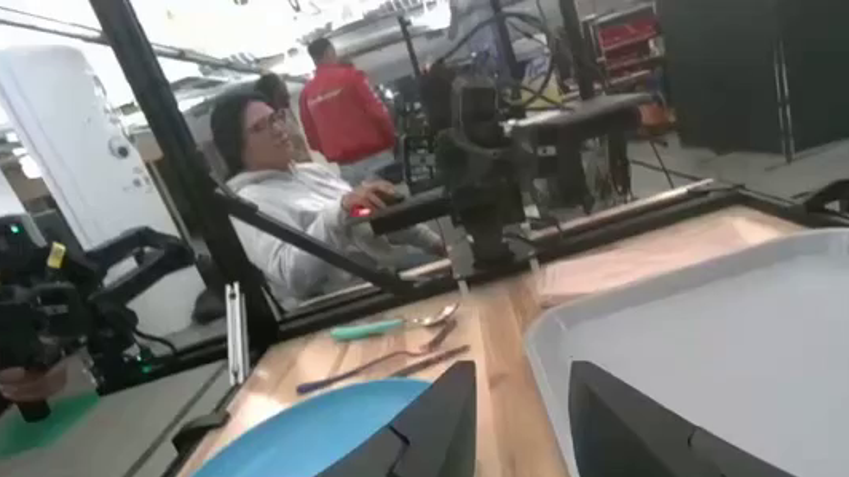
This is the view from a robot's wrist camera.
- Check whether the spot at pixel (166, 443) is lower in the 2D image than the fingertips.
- Yes
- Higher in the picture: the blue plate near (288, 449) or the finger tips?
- The finger tips
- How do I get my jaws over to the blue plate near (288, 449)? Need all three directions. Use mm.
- Left 183 mm, down 252 mm, forward 303 mm
